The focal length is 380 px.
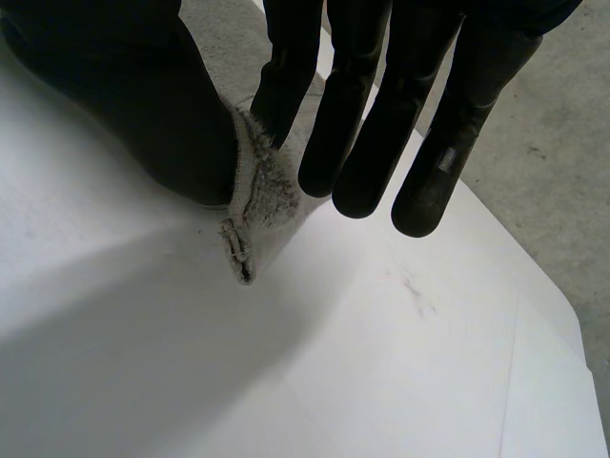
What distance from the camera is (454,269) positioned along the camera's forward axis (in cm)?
37.9

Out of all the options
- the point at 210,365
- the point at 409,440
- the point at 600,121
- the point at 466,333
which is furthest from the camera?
the point at 600,121

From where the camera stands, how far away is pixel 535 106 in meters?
0.546

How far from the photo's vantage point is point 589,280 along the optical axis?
57.4 centimetres

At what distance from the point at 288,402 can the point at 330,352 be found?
0.141 feet

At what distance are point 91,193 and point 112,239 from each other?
1.11 inches

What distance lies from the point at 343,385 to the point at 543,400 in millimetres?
241

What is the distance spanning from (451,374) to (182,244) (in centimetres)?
20.8

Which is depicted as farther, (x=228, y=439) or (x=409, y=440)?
(x=409, y=440)

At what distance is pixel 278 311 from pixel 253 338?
0.083 feet

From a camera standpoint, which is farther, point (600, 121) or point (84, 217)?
point (600, 121)

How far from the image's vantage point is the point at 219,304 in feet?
0.611

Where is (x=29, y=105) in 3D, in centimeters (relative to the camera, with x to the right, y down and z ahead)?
(-13.8, -6.1, 18.8)

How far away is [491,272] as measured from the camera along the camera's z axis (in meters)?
0.443

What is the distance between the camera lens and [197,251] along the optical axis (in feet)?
0.648

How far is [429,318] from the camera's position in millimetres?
294

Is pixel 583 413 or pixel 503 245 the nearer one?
pixel 583 413

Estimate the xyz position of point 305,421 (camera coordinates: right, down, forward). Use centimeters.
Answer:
(0.2, 9.2, 17.6)

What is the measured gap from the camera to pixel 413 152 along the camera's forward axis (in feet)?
1.781

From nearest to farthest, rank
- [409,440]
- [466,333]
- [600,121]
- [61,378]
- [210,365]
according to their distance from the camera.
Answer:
1. [61,378]
2. [210,365]
3. [409,440]
4. [466,333]
5. [600,121]

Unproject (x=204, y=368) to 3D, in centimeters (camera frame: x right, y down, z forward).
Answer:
(-4.2, 6.2, 16.2)

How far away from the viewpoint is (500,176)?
1.955 ft

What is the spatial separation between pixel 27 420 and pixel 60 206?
3.47 inches
